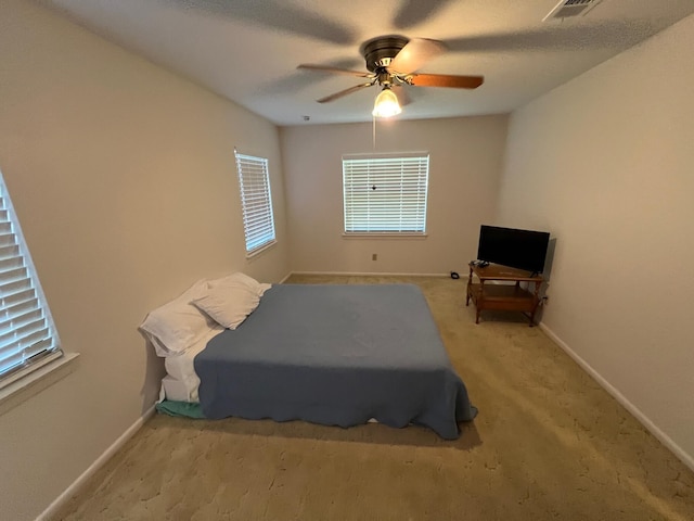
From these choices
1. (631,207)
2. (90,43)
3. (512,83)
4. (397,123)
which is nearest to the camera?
(90,43)

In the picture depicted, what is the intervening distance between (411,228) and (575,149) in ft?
7.77

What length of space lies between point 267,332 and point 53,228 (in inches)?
55.0

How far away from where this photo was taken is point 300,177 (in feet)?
15.4

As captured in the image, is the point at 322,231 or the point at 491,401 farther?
the point at 322,231

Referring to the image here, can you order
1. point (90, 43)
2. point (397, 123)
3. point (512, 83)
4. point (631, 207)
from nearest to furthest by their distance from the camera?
point (90, 43)
point (631, 207)
point (512, 83)
point (397, 123)

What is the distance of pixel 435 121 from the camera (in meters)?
4.22

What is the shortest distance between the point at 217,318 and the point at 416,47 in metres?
2.33

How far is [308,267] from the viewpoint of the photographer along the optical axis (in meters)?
5.08

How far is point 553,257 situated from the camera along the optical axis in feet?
9.71

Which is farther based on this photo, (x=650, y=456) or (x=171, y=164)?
(x=171, y=164)

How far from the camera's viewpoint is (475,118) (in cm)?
413

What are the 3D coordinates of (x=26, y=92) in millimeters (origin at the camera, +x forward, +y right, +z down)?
(1362, -1496, -782)

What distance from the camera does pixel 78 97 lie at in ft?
5.21

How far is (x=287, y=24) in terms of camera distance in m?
1.61

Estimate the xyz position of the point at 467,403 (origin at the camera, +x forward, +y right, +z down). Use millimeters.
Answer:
(1908, 791, 933)

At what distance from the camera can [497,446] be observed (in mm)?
1801

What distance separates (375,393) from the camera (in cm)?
190

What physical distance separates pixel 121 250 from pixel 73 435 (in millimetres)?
1050

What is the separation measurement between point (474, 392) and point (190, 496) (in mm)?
1968

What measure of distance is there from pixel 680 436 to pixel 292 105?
4.09 meters

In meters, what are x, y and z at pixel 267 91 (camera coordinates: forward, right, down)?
(2.77, -0.76, -1.60)
